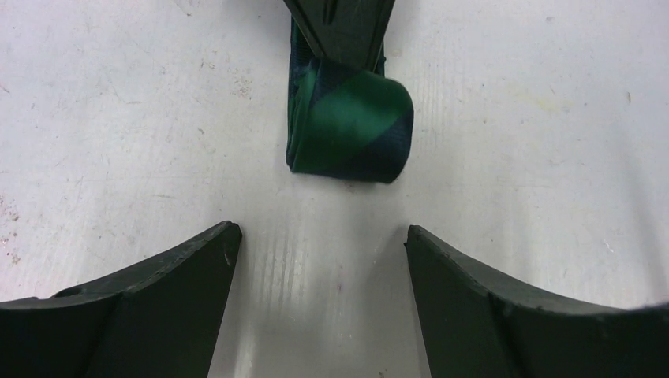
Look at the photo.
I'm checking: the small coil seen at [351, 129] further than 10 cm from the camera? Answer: Yes.
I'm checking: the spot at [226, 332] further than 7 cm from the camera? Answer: Yes.
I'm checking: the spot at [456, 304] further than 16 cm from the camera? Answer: No.
